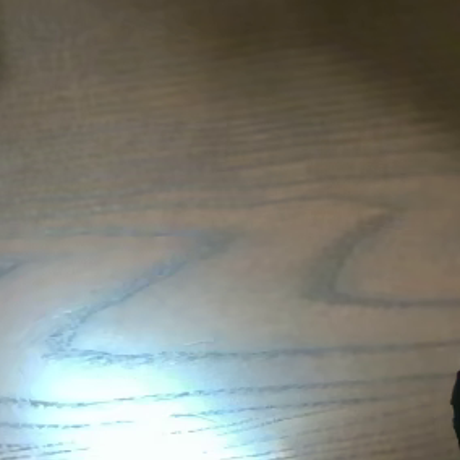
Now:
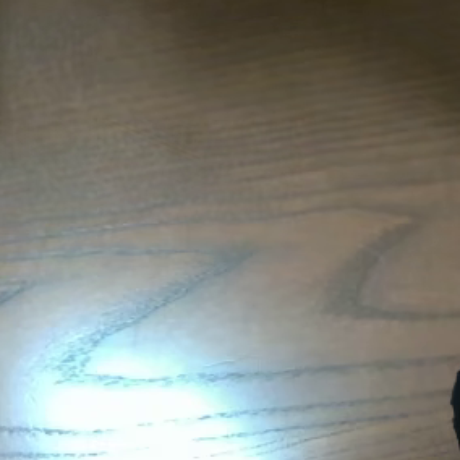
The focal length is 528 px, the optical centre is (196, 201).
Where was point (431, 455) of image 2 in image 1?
[400, 439]
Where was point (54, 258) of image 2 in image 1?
[46, 237]
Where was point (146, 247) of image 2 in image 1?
[133, 229]
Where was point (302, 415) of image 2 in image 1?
[276, 395]
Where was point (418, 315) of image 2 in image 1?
[391, 302]
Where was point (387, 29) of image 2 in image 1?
[367, 32]
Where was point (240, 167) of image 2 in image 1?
[224, 157]
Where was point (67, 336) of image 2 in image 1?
[55, 311]
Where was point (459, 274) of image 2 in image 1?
[430, 265]
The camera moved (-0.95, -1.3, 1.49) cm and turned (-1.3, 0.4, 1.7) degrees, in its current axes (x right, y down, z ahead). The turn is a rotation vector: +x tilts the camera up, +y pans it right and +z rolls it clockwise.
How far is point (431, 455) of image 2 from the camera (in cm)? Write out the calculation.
Same point in image 1: (400, 439)
Lens distortion: small
With the camera's turn undone = (400, 439) rotated by (1.3, -0.4, -1.7) degrees = (401, 418)
Shift in y = 418 − 455 = -37 px
Pixels from centre = 418 − 201 = 217 px
Depth = (focal length × move down − pixels from centre × move ahead) / shift = (528 × (-1.3) − 217 × 1.49) / (-37) = (-686.4 − 323.33) / (-37) = -1009.73 / (-37) = 27.3 cm
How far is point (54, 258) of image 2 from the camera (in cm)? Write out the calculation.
Same point in image 1: (46, 237)
Lens distortion: small
With the camera's turn undone = (46, 237) rotated by (1.3, -0.4, -1.7) degrees = (43, 230)
Shift in y = 230 − 258 = -28 px
Pixels from centre = 230 − 201 = 29 px
Depth = (focal length × move down − pixels from centre × move ahead) / shift = (528 × (-1.3) − 29 × 1.49) / (-28) = (-686.4 − 43.21) / (-28) = -729.61 / (-28) = 26.1 cm
